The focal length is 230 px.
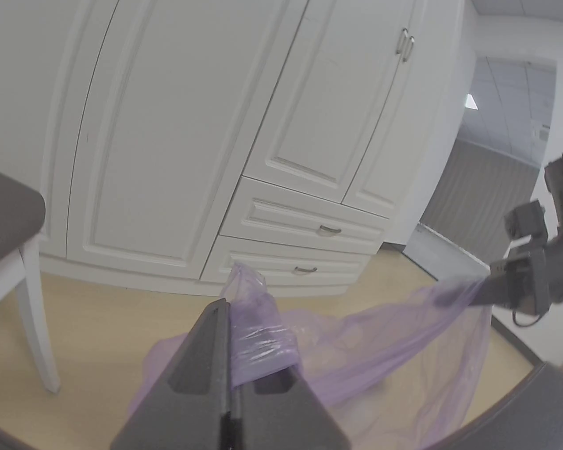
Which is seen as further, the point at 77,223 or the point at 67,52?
the point at 77,223

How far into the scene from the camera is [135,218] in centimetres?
49.6

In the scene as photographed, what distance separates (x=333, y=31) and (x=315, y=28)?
5.9 centimetres

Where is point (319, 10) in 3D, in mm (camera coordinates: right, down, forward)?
(130, -533, 440)

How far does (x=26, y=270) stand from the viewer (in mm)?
151

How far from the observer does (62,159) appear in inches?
13.26

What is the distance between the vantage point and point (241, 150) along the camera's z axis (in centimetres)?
54.0

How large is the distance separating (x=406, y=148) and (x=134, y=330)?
111.2cm

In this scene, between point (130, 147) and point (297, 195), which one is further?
point (297, 195)

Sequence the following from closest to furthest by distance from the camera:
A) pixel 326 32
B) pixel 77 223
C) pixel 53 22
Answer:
pixel 53 22, pixel 77 223, pixel 326 32

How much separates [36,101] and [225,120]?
430mm

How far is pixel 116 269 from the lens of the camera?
0.549 m

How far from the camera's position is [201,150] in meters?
0.491

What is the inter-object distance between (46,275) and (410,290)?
2089 mm

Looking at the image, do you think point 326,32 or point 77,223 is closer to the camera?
point 77,223

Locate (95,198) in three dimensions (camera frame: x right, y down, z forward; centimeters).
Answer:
(-42.9, -4.8, 42.0)

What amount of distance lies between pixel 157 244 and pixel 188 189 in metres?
0.182

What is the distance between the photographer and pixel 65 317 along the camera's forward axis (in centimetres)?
40.1

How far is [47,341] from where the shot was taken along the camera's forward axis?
8.39 inches

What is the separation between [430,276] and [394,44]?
2309 millimetres

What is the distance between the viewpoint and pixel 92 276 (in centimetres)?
52.3

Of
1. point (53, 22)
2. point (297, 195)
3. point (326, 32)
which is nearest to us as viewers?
point (53, 22)

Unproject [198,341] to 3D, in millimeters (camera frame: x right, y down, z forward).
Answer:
(-25, 38, 67)
